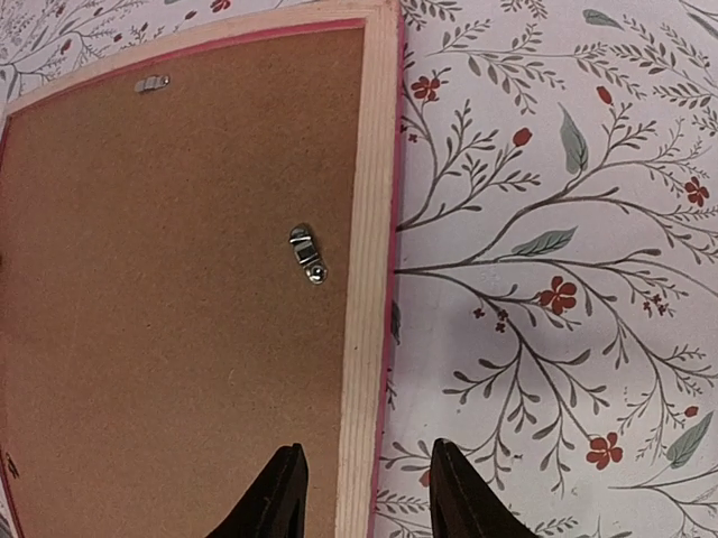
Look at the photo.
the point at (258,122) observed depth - 15.7 centimeters
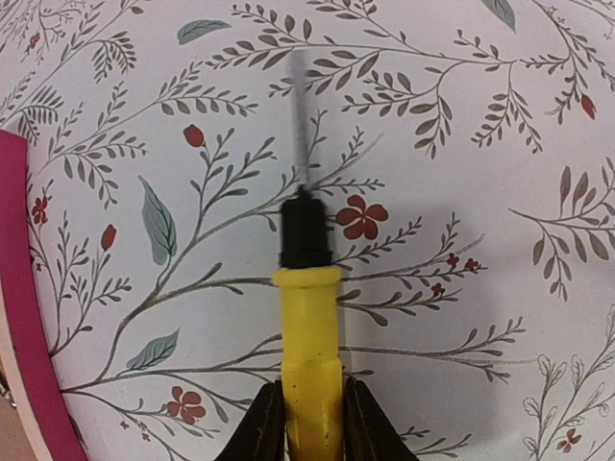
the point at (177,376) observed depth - 10.1 centimeters
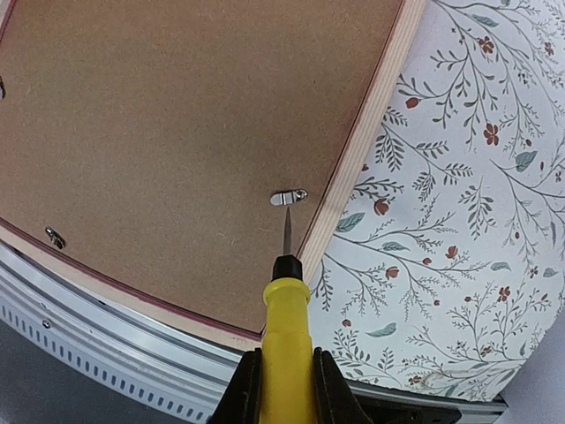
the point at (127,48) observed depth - 16.3 centimeters
